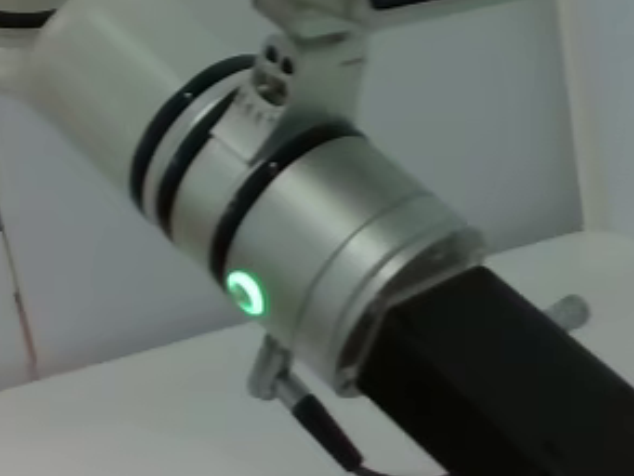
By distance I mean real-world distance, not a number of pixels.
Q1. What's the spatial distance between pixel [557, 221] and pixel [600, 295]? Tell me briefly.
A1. About 0.139 m.

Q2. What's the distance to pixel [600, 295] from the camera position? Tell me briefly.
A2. I'd say 0.725 m.

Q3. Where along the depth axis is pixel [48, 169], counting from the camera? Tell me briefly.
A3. It's about 0.728 m away.

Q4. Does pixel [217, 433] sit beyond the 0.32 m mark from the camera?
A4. Yes

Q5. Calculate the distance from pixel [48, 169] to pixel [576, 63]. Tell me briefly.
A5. They're about 0.336 m apart.

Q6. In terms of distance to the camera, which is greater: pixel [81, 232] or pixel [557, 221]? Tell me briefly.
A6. That would be pixel [557, 221].

